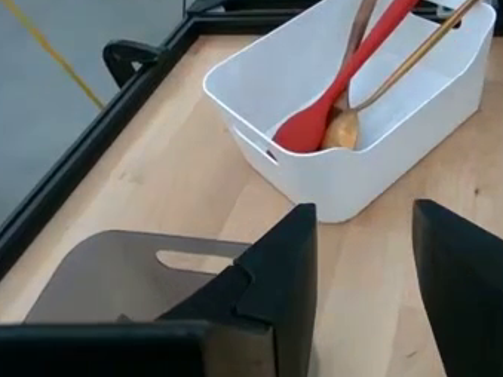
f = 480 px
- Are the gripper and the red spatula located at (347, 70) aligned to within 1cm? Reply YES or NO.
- NO.
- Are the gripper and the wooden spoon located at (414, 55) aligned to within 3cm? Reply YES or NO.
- NO.
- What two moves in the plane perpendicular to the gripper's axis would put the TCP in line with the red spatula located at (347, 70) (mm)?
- 14mm right / 25mm down.
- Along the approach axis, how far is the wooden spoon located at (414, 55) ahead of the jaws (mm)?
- Roughly 251mm.
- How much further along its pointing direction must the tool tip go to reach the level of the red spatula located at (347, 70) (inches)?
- Roughly 10.5in.
